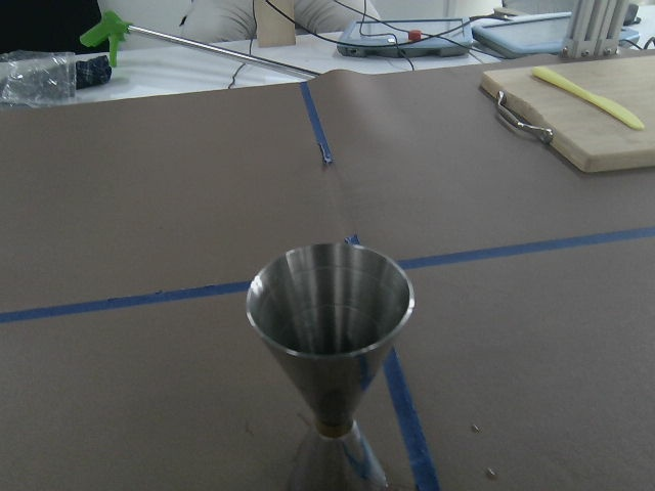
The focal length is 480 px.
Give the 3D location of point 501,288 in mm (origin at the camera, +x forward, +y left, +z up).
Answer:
(301, -110, -26)

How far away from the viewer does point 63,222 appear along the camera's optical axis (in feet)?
1.27

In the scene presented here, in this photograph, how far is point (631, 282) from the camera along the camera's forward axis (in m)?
0.30

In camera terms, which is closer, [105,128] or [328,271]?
[328,271]

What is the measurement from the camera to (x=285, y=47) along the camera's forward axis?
3.806 ft

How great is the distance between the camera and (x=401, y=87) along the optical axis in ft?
1.96

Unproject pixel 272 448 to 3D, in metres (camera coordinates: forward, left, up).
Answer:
(0.224, 0.026, -0.094)

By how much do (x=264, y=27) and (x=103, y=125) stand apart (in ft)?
2.32

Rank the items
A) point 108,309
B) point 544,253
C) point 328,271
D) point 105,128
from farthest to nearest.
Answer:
point 105,128, point 544,253, point 108,309, point 328,271

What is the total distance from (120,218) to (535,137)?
39.0cm

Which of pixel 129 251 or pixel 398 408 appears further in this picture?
pixel 129 251

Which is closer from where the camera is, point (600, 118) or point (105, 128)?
point (600, 118)

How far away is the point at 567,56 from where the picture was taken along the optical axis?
643 mm

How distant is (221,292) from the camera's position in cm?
31.2

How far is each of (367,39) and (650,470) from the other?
1.04 metres

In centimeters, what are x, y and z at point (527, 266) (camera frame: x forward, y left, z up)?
(31.7, -13.3, -1.2)

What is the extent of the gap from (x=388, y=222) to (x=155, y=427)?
21.4 cm

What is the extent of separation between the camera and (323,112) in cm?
54.7

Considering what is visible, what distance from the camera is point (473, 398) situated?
24.0 cm

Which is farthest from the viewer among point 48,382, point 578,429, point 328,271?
point 48,382

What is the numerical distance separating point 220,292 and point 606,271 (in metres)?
0.25

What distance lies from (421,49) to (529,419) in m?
0.95

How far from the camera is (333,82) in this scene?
619 millimetres
